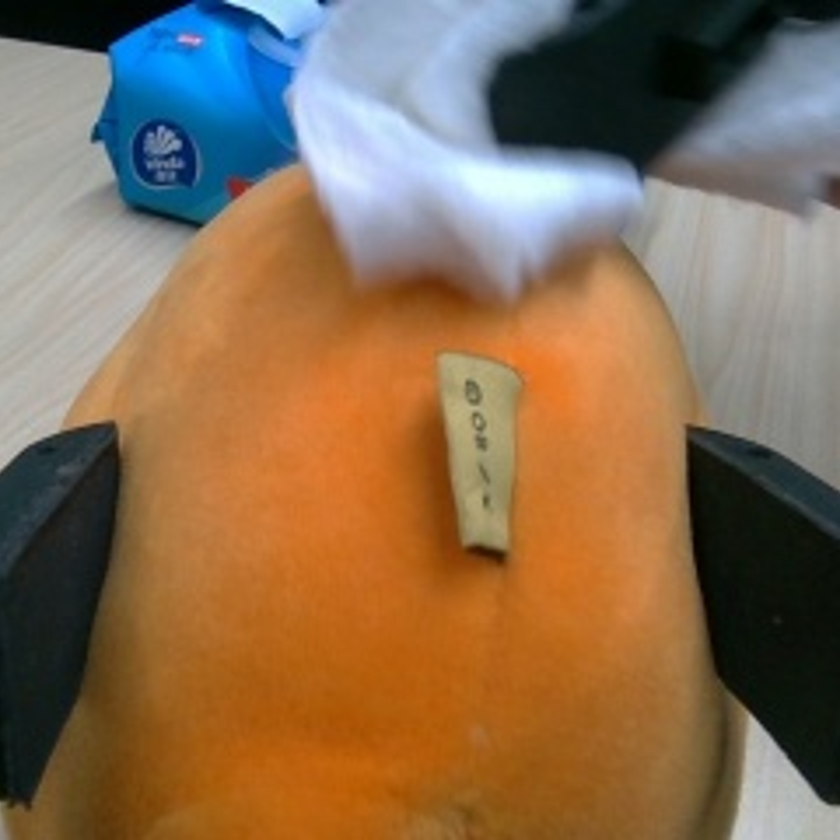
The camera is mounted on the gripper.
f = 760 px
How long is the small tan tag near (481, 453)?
1.9 centimetres.
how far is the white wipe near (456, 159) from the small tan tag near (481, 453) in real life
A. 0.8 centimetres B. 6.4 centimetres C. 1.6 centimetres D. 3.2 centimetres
D
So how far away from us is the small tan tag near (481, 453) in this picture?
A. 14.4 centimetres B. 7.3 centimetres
B
